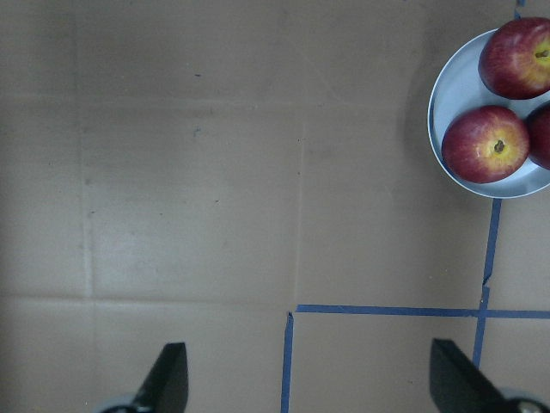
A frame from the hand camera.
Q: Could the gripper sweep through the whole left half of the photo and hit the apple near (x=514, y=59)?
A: No.
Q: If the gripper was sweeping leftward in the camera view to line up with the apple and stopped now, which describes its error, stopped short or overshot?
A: Overshot.
